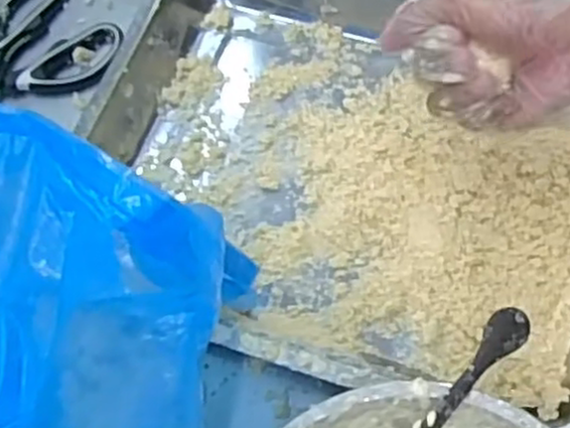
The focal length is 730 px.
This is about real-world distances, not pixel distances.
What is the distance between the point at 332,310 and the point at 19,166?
0.21 meters

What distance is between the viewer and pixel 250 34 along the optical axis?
23.29 inches

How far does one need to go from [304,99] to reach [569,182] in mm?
205

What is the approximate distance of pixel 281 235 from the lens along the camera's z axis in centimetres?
52.0

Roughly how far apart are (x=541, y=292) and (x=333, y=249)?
0.473 ft

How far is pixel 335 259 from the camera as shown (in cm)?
50.6

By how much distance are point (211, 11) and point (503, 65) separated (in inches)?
11.08

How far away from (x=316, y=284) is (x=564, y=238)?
0.17m

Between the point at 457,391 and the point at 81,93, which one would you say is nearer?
the point at 457,391

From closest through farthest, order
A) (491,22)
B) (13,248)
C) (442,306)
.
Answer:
(491,22) → (13,248) → (442,306)

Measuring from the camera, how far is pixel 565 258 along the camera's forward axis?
468mm

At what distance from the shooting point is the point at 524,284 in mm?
466

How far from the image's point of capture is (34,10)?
0.63 meters

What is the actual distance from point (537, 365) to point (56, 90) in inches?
16.46

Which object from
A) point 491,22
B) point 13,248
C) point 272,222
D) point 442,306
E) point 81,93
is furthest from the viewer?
point 81,93

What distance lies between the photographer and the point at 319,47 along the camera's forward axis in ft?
1.88

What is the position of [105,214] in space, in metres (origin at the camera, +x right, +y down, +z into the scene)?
(-0.090, 0.000, 0.390)

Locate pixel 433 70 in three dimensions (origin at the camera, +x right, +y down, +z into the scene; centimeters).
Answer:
(8.4, -8.2, 40.7)

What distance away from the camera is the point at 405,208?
1.650 ft

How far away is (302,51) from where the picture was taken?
1.880ft

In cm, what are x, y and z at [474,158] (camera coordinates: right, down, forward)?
(13.2, -3.9, 49.9)

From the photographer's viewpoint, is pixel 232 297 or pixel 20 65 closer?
pixel 232 297
